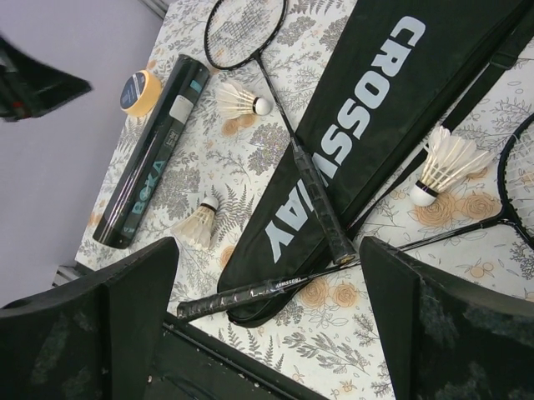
<question>With the least rotation, the arm should get the bag @ <403, 62> off the edge of the image. Should the camera yaw left or right?</question>
<answer>Left</answer>
<question>Annotating this image, I draw a line starting at the white shuttlecock @ <453, 158> and ending at the gripper. Does it head left or right?</question>
<answer>Left</answer>
